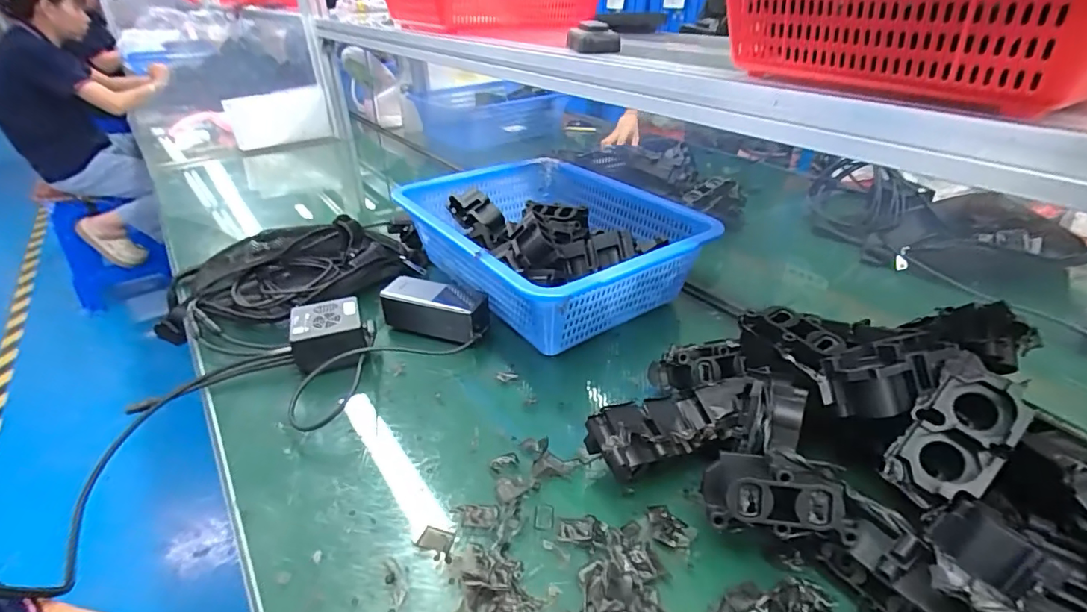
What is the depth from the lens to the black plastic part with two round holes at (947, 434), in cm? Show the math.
Edges: (1006, 379), (917, 506)
Real size across the view ≈ 11.4 cm
Size in pixels = √((1006 - 917)² + (506 - 379)²) = 155 px
Focal length ≈ 510 px
Distance from the camera = focal length · real size / size in pixels = 510 · 11.4 / 155 = 37.5 cm
